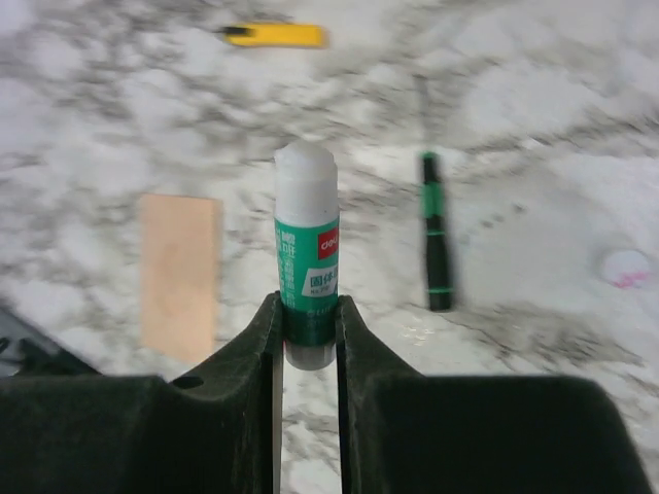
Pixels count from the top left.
Q: width of the glue stick at x=305, y=182? Roughly is fine. Say it as you would aloud.
A: seventeen millimetres
Q: How long would a straight line from the glue stick at x=305, y=182 to the white glue cap at x=625, y=268 be? Roughly is fine. Say it as you would aloud.
A: one hundred seventy-seven millimetres
Q: Find the distance between the glue stick at x=305, y=182 and the camera. Roughly is fine. Say it as you would aloud.
A: one hundred one millimetres
